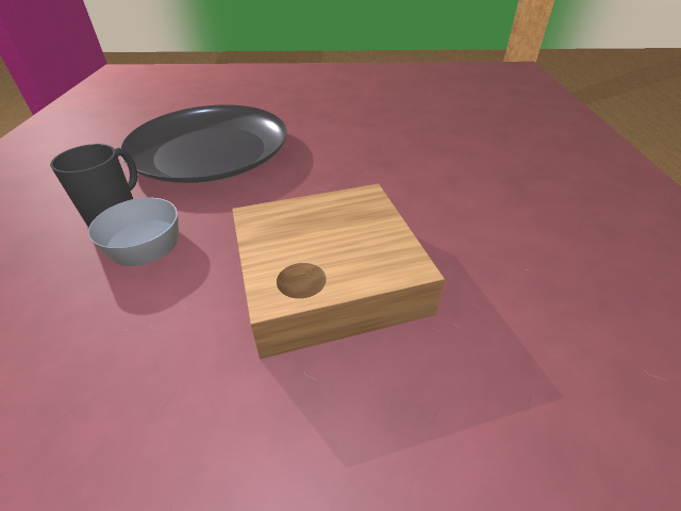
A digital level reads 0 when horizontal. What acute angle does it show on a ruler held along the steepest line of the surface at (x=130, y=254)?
about 77 deg
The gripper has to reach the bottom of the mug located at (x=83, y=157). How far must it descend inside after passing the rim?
about 0.08 meters
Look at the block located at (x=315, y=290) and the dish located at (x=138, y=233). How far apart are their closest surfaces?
about 0.07 meters
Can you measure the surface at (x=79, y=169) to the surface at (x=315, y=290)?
about 0.36 meters
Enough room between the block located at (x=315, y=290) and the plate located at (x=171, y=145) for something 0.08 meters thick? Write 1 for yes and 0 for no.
1
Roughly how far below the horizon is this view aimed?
about 42 deg
